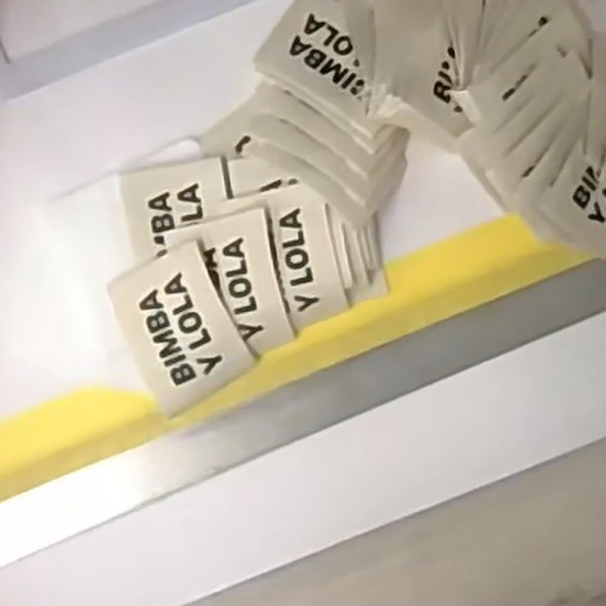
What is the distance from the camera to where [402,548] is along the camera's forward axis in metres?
0.31

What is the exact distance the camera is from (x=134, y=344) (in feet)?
0.95

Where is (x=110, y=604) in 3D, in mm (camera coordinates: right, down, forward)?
(-64, 99, 308)

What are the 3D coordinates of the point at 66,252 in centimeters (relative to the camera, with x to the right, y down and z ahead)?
(-7.7, -1.7, 29.4)

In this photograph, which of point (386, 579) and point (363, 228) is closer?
point (363, 228)

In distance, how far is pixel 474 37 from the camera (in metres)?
0.28

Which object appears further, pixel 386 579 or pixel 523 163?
pixel 386 579

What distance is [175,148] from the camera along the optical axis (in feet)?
0.96

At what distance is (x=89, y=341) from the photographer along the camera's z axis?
293mm

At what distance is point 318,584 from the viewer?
31.2 cm

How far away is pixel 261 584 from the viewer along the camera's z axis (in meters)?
0.31

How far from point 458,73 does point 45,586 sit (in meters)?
0.21

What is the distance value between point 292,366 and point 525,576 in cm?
10.9

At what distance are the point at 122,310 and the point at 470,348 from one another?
0.11 m

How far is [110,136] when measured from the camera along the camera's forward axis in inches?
11.65

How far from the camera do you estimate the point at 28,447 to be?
0.29 m

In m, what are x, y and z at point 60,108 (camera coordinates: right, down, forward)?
(-0.080, -0.064, 0.297)

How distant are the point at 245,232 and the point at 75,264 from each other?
0.187ft

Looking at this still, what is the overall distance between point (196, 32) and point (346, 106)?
5.9cm

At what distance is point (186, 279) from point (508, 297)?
0.10 meters
